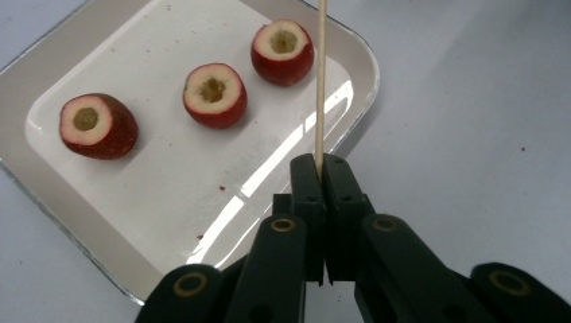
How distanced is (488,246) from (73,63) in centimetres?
22.7

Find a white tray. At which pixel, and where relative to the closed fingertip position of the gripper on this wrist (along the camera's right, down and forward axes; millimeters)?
(360, 94), offset (27, -41, 32)

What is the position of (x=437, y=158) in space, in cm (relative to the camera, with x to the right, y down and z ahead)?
(7.4, -0.2, 14.2)

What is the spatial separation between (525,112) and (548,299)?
0.439 ft

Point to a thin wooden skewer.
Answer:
(321,81)

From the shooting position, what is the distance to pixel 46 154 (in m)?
0.146

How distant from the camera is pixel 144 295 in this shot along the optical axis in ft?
0.366

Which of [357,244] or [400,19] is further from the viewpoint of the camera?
[400,19]

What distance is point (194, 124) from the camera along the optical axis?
14.7 cm

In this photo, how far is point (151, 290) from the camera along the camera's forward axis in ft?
0.379

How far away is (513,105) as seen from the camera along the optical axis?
14.9cm

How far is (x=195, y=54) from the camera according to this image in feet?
0.524

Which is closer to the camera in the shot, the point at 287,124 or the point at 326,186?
the point at 326,186

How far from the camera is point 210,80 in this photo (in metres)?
0.135

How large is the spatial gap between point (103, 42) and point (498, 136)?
8.54 inches

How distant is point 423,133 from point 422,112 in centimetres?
1.2

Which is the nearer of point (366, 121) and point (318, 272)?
point (318, 272)

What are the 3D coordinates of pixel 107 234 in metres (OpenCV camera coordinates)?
(-0.080, 0.033, 0.129)

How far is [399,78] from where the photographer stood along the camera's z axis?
0.510 feet
